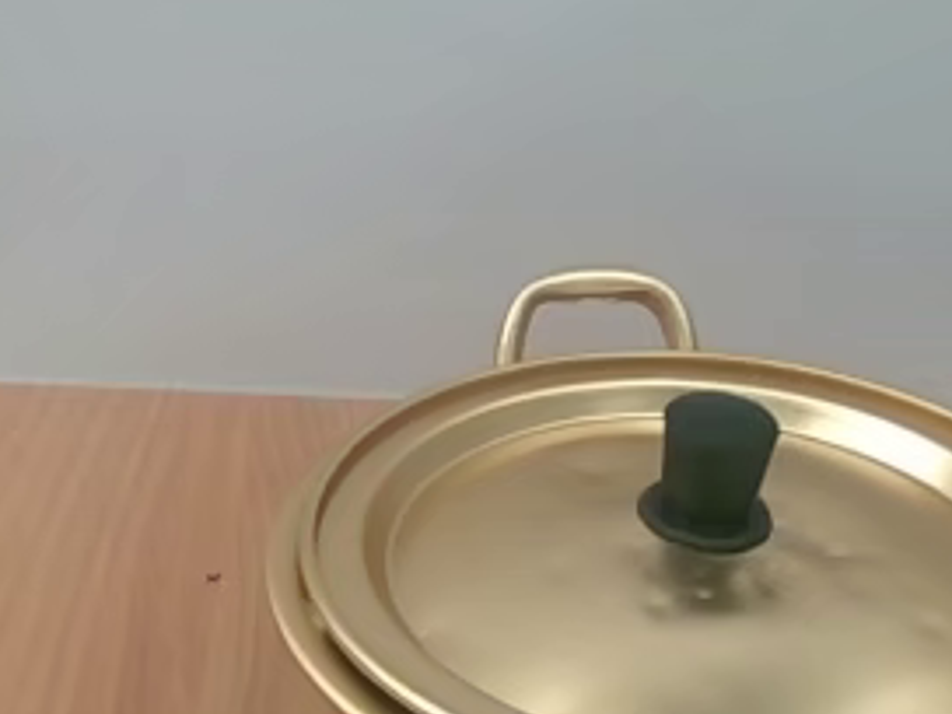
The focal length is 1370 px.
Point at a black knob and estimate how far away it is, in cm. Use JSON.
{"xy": [701, 505], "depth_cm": 27.8}
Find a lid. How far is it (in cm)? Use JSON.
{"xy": [645, 568], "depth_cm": 27.5}
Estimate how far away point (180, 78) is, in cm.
43.3
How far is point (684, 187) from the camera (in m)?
0.454
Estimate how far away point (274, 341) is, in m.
0.484
